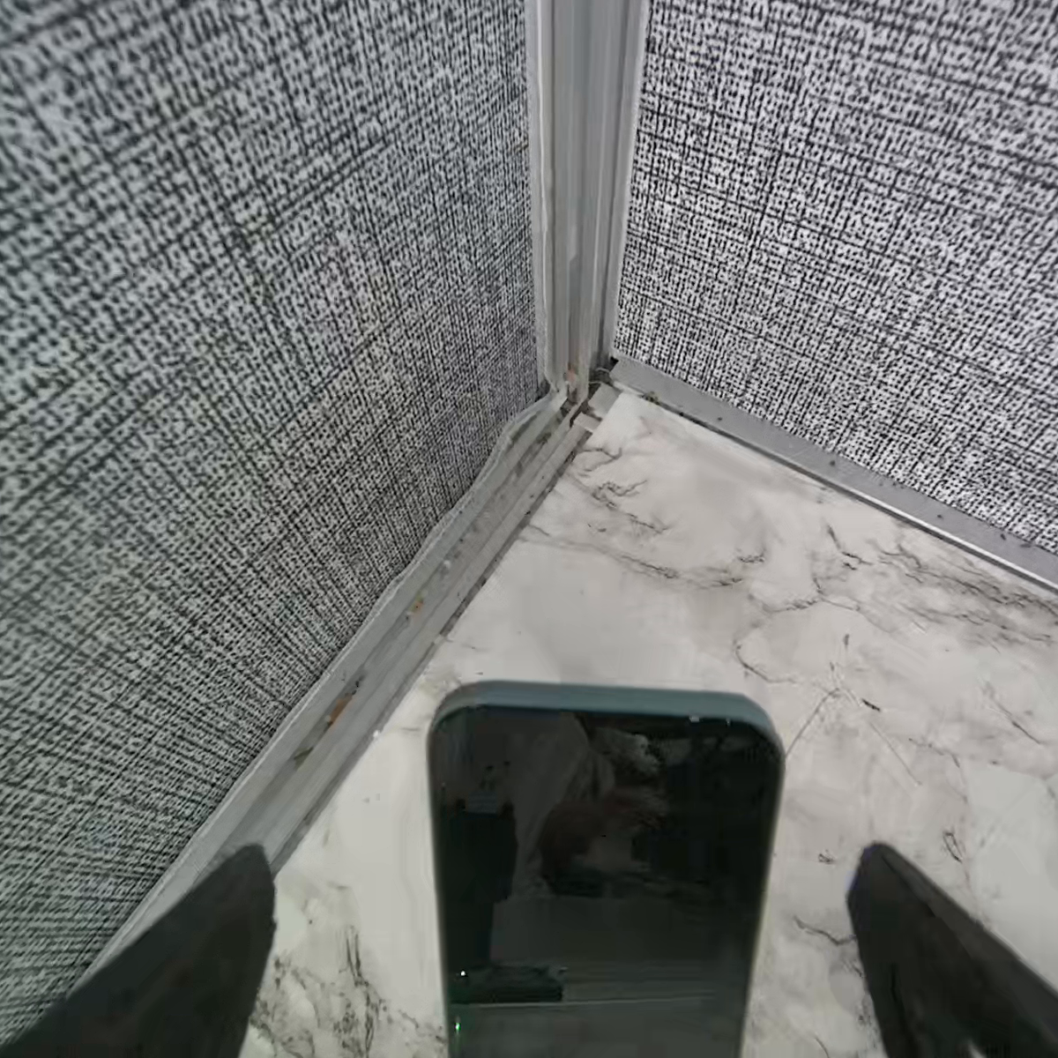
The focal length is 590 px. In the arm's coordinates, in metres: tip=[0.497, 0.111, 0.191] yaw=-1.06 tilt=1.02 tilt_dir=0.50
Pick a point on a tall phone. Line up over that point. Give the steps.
Tall phone: at (605, 795)
Going straight down, the gripper lands at: (549, 899)
Error right in the image ≈ 0.010 m
Error up in the image ≈ 0.016 m
Image right, in the arm's axes = (cos(yaw), sin(yaw)) = (cos(-1.06), sin(-1.06)) = (0.489, -0.872)
Image up, in the arm's axes = (-sin(yaw), cos(yaw)) = (0.872, 0.489)
Move = error right · image right + error up · image up = 0.010 · (0.489, -0.872) + 0.016 · (0.872, 0.489) = (0.019, -0.001) m
New position = tip + move = (0.497, 0.111) + (0.019, -0.001) = (0.516, 0.110) m
Distance to move = √(0.019² + (-0.001)²) = 0.019 m
Lined up before the move (within 0.02 m)? 0.019 < 0.02, so yes
